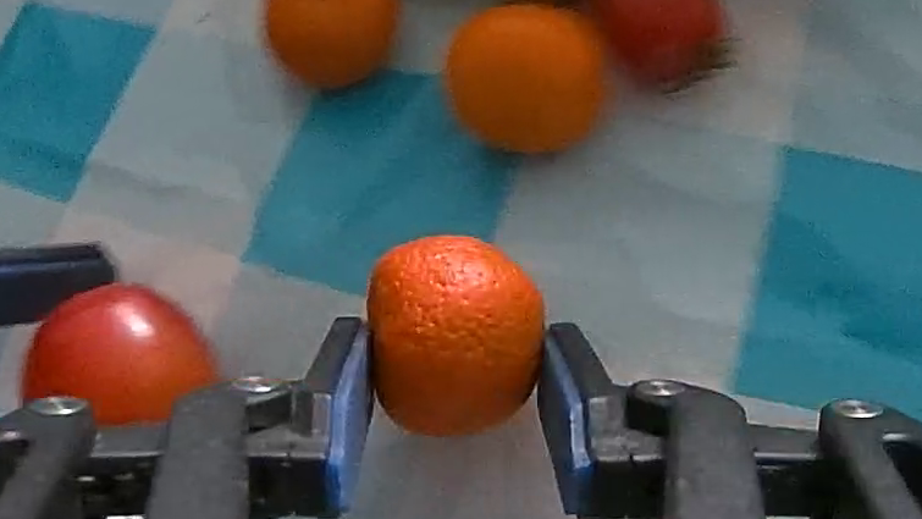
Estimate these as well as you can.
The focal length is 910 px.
Q1. How far away from the viewer does the mandarin located at (x=458, y=336) sit?
A1. 131 millimetres

Q2. What's the mandarin located at (x=458, y=336)'s width?
A2. 26 millimetres

